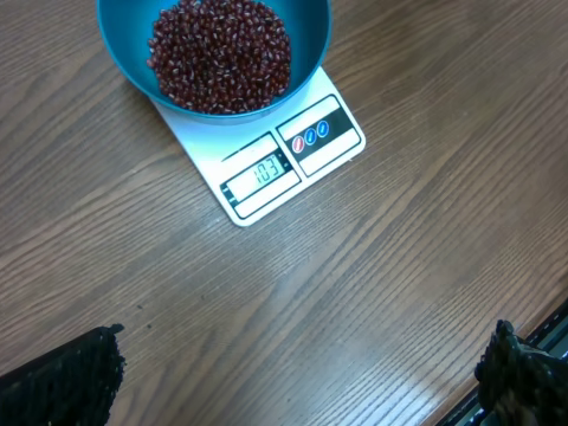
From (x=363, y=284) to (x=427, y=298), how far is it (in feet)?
0.23

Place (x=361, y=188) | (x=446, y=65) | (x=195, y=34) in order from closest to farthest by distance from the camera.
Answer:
(x=195, y=34), (x=361, y=188), (x=446, y=65)

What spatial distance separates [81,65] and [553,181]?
50.4 centimetres

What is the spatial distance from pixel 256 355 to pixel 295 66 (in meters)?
0.26

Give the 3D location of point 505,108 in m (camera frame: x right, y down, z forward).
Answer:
(0.249, -0.118, 0.414)

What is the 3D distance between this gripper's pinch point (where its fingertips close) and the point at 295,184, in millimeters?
275

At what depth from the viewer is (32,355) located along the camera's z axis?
0.34m

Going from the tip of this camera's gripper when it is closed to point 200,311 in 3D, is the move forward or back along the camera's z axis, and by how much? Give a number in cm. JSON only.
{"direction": "forward", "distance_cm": 26.0}

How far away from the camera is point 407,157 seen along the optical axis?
39.4 centimetres

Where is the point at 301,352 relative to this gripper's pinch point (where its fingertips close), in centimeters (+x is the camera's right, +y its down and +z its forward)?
(1.1, 9.6, 26.4)

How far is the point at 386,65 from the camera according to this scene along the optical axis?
0.40 m

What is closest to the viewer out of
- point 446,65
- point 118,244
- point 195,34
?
point 195,34

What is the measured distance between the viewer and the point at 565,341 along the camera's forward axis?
36.8 cm

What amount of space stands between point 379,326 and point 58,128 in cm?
35.3

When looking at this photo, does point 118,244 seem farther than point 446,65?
No

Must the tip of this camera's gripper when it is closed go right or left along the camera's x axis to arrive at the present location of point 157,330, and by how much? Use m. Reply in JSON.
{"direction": "left", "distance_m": 0.117}

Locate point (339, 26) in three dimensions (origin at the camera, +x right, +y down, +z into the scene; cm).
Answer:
(5.9, -19.8, 40.4)

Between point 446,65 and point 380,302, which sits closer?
point 380,302

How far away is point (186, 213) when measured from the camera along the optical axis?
14.33 inches

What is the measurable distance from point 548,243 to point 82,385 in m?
0.46

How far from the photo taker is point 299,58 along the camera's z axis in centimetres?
33.8

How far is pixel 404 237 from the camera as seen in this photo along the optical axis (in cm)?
38.3

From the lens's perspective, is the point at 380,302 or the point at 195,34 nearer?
the point at 195,34

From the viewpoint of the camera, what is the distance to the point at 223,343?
0.35m

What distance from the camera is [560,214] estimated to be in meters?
0.41

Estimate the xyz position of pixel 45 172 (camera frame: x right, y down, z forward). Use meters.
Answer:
(-0.213, -0.037, 0.356)

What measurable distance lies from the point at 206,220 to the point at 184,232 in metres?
0.02
